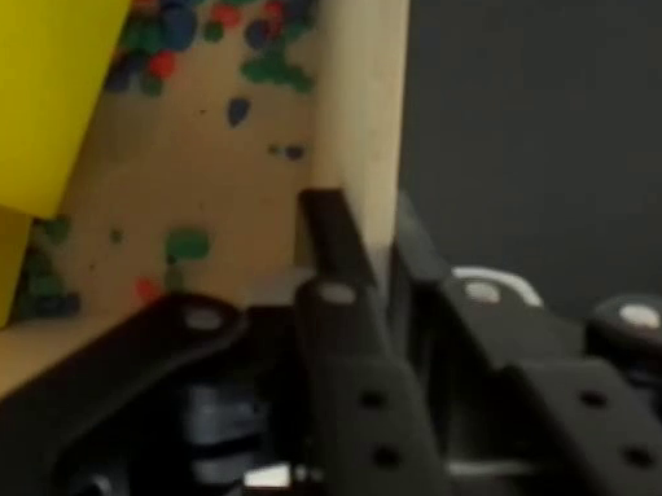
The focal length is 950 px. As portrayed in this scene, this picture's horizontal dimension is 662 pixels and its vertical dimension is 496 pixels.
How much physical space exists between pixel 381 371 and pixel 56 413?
0.04 m

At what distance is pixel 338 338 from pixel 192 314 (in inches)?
0.72

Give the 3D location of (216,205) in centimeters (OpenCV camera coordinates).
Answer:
(-2.5, -0.9, 20.7)

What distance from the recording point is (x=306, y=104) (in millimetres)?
203

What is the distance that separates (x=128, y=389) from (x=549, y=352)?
5.0 cm

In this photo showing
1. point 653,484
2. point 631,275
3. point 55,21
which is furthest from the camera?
point 631,275

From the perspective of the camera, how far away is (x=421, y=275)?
5.55 inches

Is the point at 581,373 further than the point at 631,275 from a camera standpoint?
No

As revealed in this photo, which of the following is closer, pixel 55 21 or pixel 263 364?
pixel 263 364

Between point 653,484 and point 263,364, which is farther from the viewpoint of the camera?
point 263,364

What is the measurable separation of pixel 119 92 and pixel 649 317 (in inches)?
4.62

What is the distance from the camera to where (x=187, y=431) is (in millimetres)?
122

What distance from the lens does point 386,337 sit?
121 millimetres

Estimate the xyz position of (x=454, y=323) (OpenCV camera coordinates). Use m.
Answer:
(0.015, 0.009, 0.128)

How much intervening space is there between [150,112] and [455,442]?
0.337ft

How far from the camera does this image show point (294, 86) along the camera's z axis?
20.2 cm

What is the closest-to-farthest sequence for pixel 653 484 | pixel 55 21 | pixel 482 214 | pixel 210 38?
1. pixel 653 484
2. pixel 55 21
3. pixel 210 38
4. pixel 482 214

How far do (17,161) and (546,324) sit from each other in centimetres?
10.1

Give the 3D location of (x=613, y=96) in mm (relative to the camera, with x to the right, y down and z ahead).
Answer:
(93, -52, 335)

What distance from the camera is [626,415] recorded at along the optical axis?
10.3 centimetres

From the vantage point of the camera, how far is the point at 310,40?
0.20m

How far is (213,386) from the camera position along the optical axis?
0.12m

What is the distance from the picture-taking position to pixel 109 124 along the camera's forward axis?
20.0 cm
